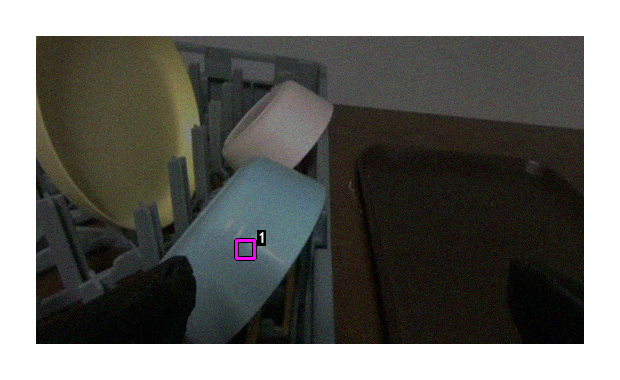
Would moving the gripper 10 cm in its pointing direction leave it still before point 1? No
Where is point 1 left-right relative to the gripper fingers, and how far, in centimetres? left by 4.6
